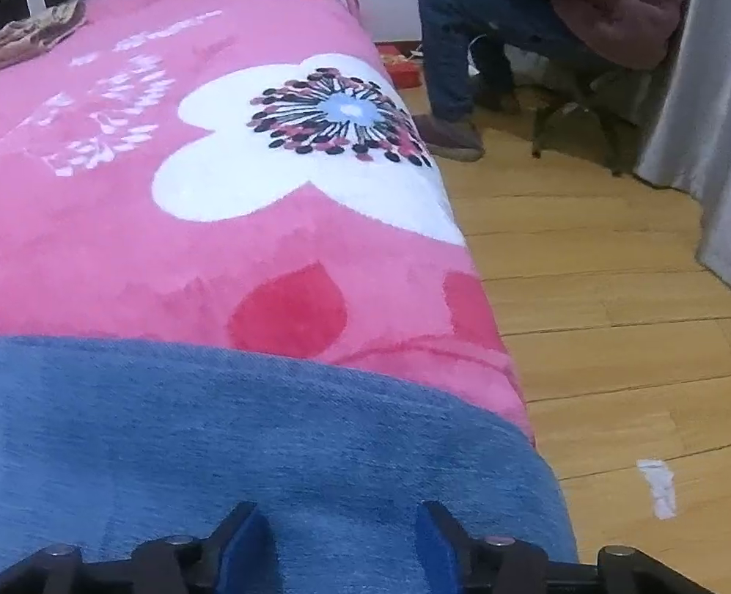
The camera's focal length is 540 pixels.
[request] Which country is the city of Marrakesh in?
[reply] Morocco
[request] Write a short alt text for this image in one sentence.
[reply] A gripper over blue denim on a bed with a pink floral cover.
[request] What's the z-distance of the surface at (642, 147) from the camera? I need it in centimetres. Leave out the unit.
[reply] 120.1
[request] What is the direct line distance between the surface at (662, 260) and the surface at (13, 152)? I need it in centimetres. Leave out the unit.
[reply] 111.4
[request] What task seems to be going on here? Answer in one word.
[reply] Folding
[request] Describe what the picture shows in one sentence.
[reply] A gripper's two dark fingers reach over a piece of blue denim lying on a pink flower-patterned bedcover, with a wooden floor, a grey curtain and a partly visible seated person beyond.
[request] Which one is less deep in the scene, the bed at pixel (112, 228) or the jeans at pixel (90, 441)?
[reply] jeans
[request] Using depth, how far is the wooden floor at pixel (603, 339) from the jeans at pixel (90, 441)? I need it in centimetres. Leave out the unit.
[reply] 86.2
